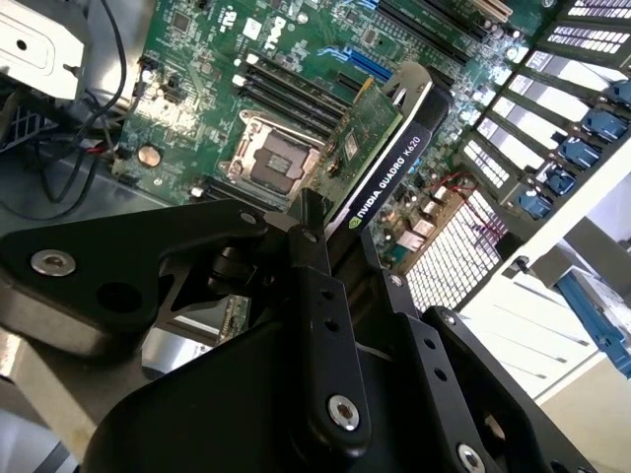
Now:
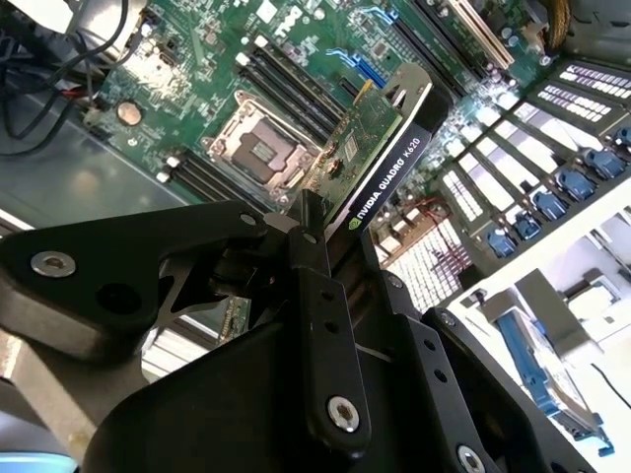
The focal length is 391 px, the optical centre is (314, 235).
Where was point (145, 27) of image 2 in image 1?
[145, 73]
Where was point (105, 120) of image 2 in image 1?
[130, 167]
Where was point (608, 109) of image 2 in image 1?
[626, 36]
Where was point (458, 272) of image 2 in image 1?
[496, 243]
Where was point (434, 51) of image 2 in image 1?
[425, 24]
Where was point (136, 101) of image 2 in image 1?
[153, 144]
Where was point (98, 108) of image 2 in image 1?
[120, 158]
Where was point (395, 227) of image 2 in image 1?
[425, 209]
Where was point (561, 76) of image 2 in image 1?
[569, 13]
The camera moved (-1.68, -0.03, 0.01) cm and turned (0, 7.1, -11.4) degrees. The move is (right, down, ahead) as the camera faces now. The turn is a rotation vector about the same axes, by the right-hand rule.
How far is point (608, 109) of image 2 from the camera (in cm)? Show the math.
Match in image 1: (626, 36)
Lens distortion: small
Corrected for the turn = (626, 36) rotated by (0, -7.1, 11.4) degrees = (583, 109)
Disparity in x = 583 - 608 = -25 px
Pixels from centre = 583 - 314 = 269 px
Depth = (focal length * move right - pixels from centre * move ahead) / disparity = (391 * (-1.68) - 269 * 0.01) / (-25) = (-656.88 - 2.69) / (-25) = -659.57 / (-25) = 26.4 cm
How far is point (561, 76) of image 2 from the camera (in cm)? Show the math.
Match in image 1: (569, 13)
Lens distortion: small
Corrected for the turn = (569, 13) rotated by (0, -7.1, 11.4) degrees = (540, 76)
Disparity in x = 540 - 561 = -21 px
Pixels from centre = 540 - 314 = 226 px
Depth = (focal length * move right - pixels from centre * move ahead) / disparity = (391 * (-1.68) - 226 * 0.01) / (-21) = (-656.88 - 2.26) / (-21) = -659.14 / (-21) = 31.4 cm
